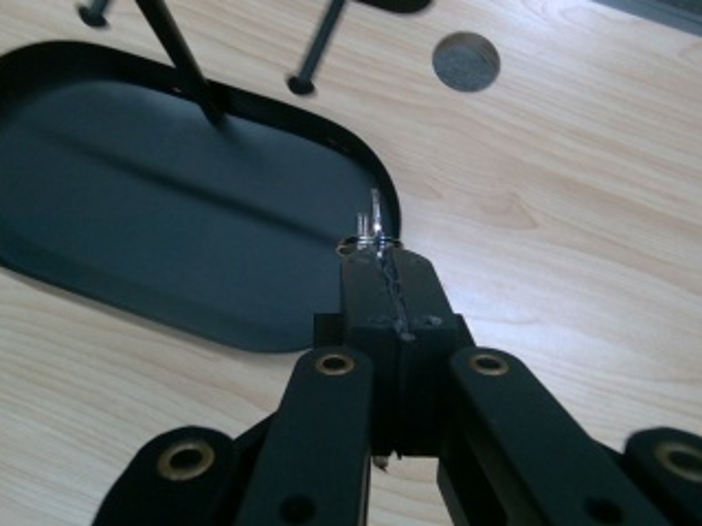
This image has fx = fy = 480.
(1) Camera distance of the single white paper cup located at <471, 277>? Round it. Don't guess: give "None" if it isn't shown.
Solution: None
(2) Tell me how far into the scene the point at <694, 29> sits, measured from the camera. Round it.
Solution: I'd estimate 110 centimetres.
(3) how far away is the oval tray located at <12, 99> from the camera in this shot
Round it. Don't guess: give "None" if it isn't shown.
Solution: I'd say 32 centimetres.
